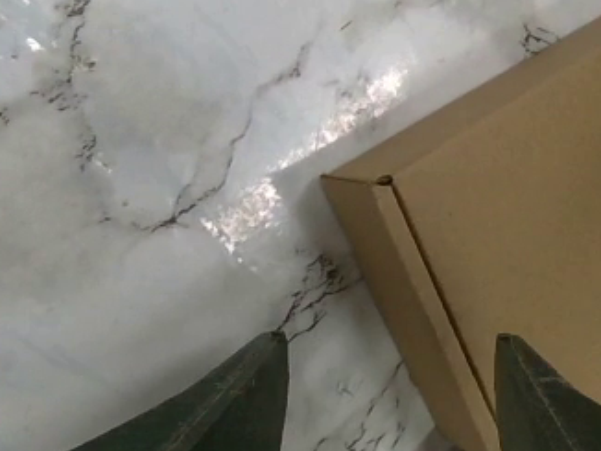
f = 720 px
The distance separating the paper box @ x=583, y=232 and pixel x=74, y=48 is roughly 12.1 centimeters.
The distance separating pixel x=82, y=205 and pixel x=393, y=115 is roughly 7.6 centimeters.
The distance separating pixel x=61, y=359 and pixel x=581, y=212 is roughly 12.3 centimeters.
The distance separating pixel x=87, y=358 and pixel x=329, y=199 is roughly 6.4 centimeters.
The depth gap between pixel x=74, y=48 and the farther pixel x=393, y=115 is 2.9 centimeters.
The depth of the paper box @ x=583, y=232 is 17.2 centimeters.
